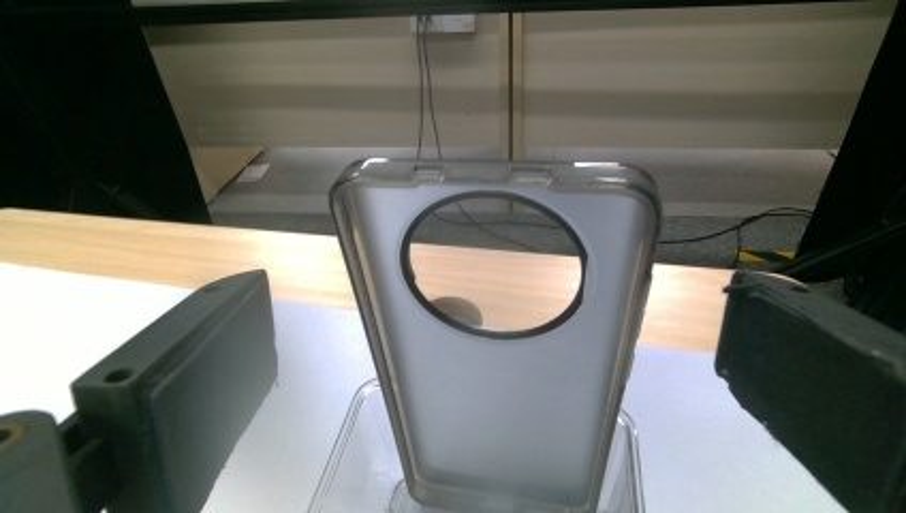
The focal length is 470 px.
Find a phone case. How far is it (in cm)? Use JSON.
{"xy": [505, 398], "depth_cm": 16.2}
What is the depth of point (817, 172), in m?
1.67
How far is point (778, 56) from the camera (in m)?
1.13
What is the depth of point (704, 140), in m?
1.30
